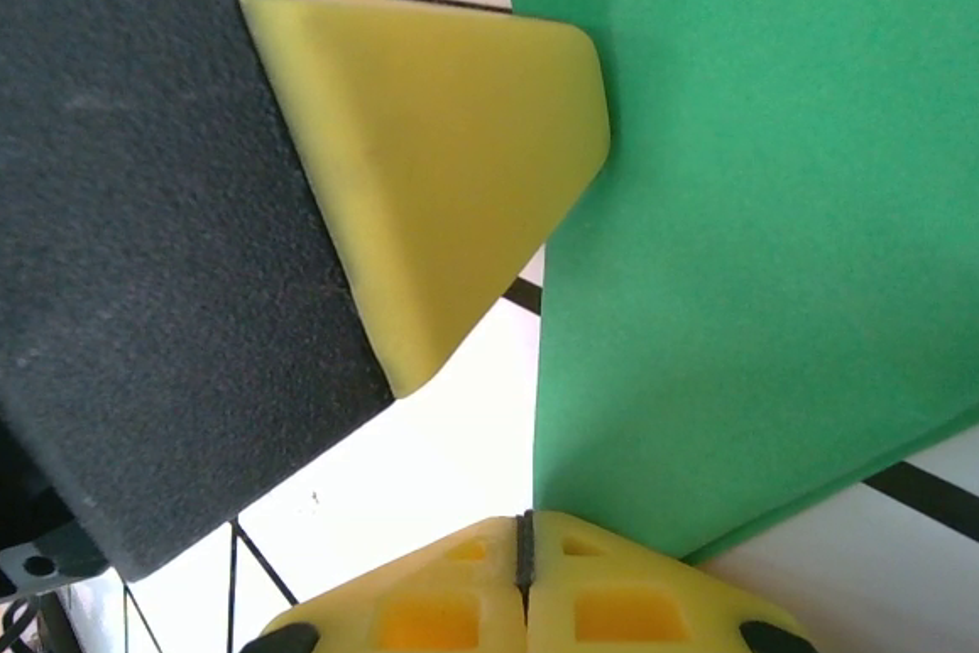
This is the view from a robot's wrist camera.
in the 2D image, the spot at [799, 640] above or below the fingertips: Below.
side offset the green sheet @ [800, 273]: 2.6 cm right.
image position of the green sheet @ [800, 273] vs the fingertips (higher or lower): Higher.
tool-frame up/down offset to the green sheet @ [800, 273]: 4.6 cm up.
